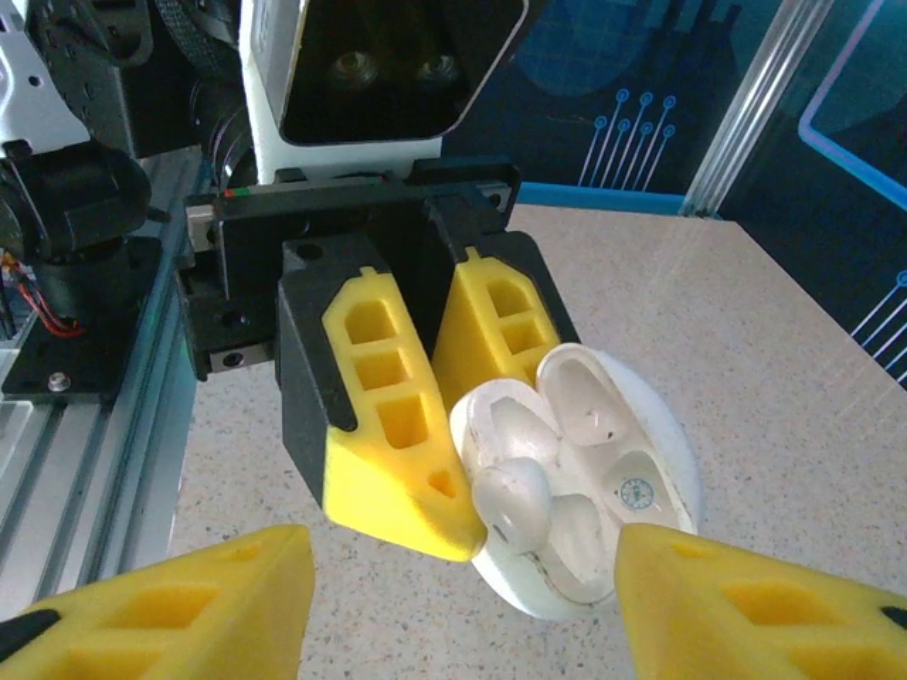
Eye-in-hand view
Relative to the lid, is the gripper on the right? No
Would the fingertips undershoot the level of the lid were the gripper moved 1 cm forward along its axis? Yes
